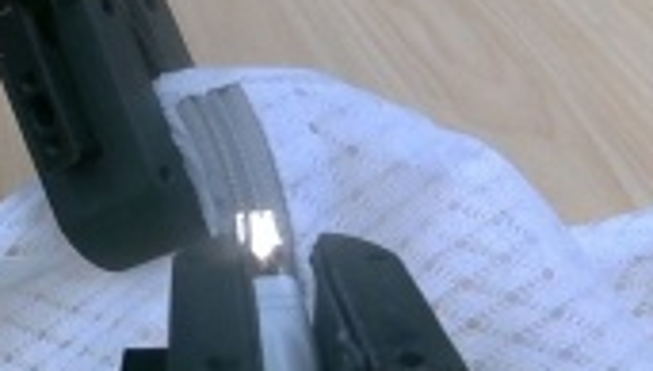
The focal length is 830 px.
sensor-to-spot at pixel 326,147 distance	165 millimetres
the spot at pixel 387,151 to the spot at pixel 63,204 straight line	67 millimetres
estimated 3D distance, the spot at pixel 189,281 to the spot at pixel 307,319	14 millimetres
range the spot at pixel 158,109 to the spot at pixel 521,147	165 millimetres
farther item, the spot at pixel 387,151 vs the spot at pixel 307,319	The spot at pixel 387,151
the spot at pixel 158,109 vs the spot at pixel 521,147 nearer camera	The spot at pixel 158,109
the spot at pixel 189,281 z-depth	91 millimetres
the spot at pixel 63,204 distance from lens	124 millimetres
